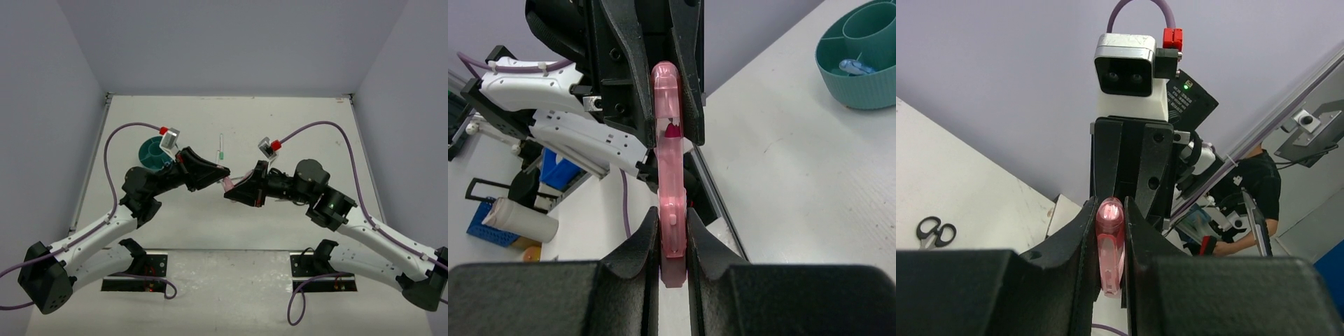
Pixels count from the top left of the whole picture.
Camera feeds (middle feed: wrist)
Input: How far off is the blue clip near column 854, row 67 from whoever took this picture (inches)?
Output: 13.8
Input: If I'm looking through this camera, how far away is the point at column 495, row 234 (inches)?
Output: 87.3
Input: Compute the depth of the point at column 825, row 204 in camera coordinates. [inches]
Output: 15.9
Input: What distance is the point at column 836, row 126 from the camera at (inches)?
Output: 17.8
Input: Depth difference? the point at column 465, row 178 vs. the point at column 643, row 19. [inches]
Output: 87.2
